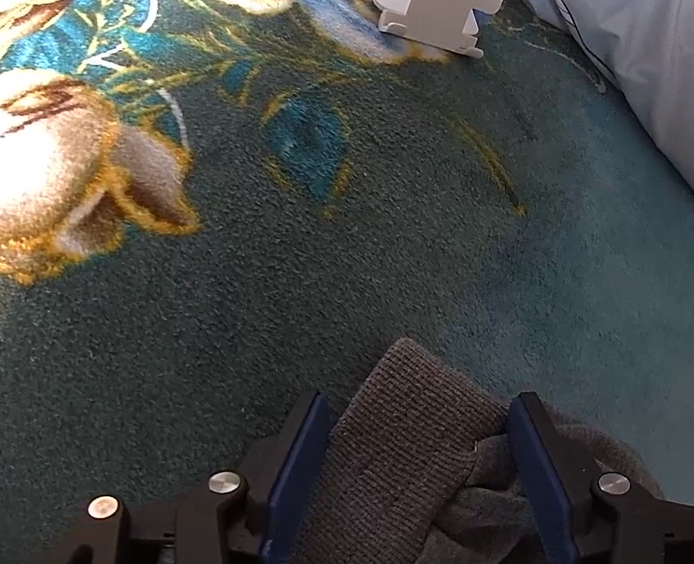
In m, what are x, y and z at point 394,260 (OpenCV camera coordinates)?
(0.016, -0.007, 0.148)

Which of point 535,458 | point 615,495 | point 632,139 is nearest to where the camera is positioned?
point 615,495

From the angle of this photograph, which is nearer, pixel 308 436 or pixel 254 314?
pixel 308 436

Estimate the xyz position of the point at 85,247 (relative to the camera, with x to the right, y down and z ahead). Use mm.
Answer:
(-84, -11, 118)

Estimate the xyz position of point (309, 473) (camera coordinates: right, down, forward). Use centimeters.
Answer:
(-1.0, 4.5, 9.4)

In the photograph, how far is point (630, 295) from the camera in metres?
0.182

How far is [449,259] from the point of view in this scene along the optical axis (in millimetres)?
155

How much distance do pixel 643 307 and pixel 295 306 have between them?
0.176 meters

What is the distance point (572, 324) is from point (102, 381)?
177 millimetres

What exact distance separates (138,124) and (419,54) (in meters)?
0.134

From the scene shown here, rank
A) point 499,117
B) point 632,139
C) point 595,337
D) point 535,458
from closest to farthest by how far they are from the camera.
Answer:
point 535,458 → point 595,337 → point 499,117 → point 632,139

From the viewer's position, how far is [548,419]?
96 millimetres

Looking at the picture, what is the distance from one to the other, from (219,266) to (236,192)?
0.089 ft

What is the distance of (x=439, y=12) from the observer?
182 mm

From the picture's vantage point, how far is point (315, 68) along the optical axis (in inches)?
6.58

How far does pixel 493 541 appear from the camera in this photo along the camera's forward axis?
10.1cm

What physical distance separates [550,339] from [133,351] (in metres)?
0.151

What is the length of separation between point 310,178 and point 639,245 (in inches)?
7.13

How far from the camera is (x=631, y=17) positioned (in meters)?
0.180

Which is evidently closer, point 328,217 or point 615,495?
point 615,495

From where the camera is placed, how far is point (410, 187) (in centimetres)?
16.0

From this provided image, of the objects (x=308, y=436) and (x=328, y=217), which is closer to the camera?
(x=308, y=436)

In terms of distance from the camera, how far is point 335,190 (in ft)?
0.492
